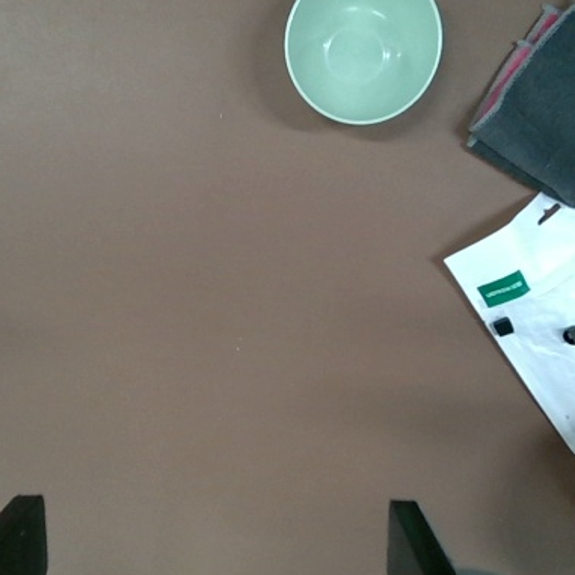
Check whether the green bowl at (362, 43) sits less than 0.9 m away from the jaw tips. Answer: yes
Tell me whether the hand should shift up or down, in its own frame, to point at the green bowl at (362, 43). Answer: up
